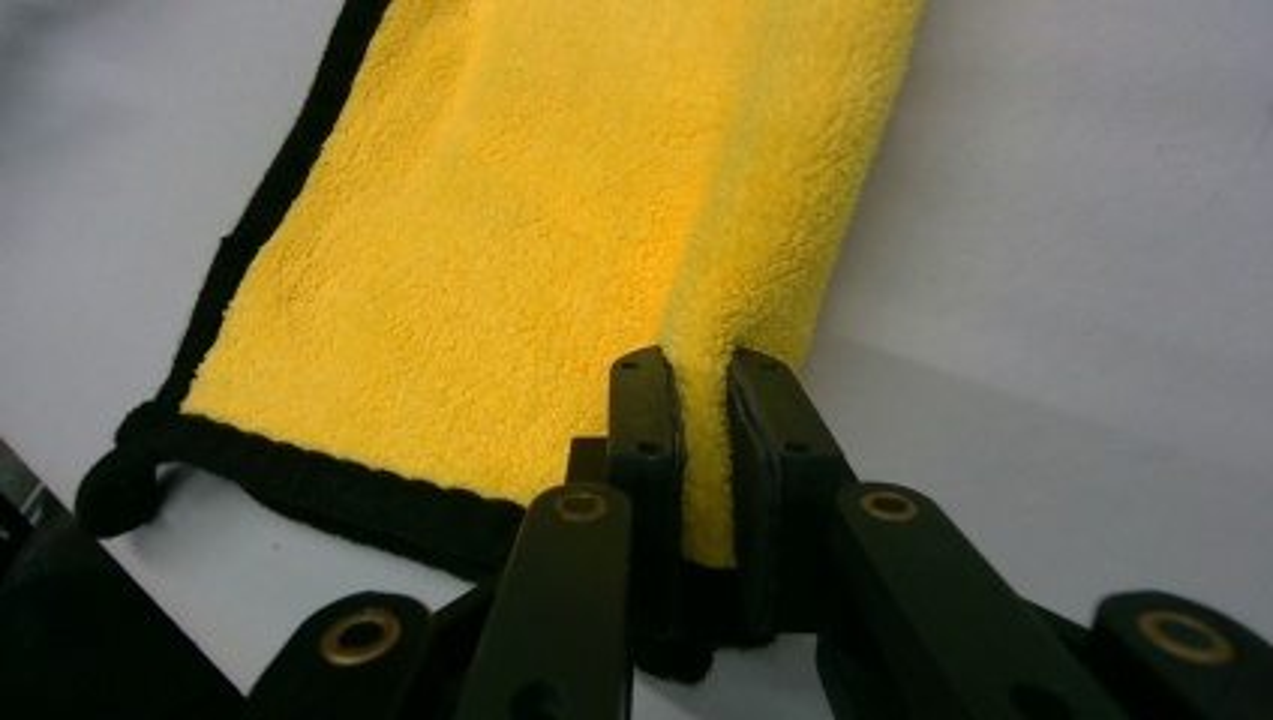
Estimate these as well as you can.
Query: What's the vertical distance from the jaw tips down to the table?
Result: 16 millimeters
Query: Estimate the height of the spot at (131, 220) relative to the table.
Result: 0 millimeters
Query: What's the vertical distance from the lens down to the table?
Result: 119 millimeters
